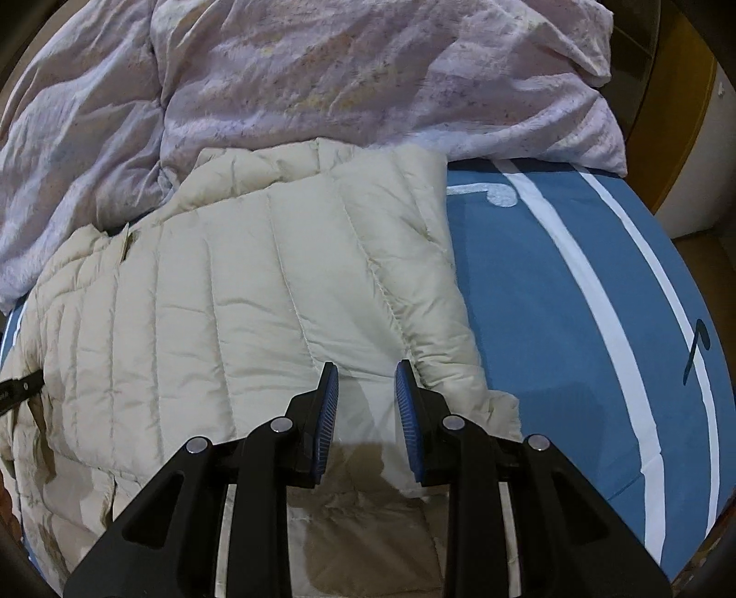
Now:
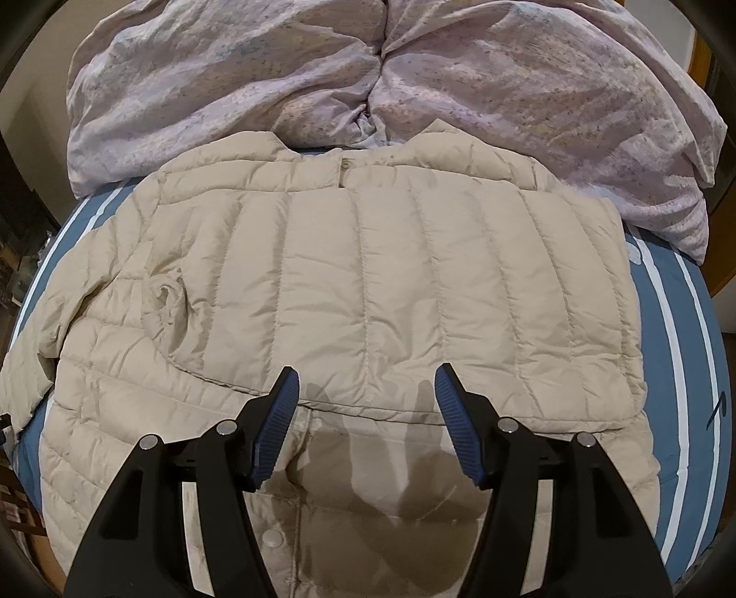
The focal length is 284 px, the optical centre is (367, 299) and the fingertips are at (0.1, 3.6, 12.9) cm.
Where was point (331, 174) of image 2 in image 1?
[118, 254]
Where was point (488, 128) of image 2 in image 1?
[255, 131]
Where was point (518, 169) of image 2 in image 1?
[291, 162]
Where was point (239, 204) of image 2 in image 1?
[62, 308]
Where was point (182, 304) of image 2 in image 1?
[48, 405]
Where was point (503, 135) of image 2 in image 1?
[272, 131]
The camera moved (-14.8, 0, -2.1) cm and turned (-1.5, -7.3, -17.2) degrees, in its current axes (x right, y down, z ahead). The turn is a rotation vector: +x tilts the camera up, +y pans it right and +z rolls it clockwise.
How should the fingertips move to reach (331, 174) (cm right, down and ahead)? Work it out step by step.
Match in image 1: (118, 254)
Lens distortion: too large to triangulate
Depth ≈ 22.5 cm
Right of the camera ≈ -3.0 cm
Down from the camera ≈ -10.6 cm
Offset = (right, down, depth) − fingertips = (-3.0, -10.6, 22.5) − (0.1, 3.6, 12.9) = (-3.1, -14.2, 9.6) cm
If I closed now, would that point be between the fingertips? no
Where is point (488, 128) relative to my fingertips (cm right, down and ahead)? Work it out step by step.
Match in image 1: (255, 131)
Lens distortion: too large to triangulate
Depth ≈ 23.2 cm
Right of the camera ≈ 12.4 cm
Down from the camera ≈ -17.4 cm
Offset = (right, down, depth) − fingertips = (12.4, -17.4, 23.2) − (0.1, 3.6, 12.9) = (12.3, -21.0, 10.3) cm
If I closed now, would that point be between the fingertips? no
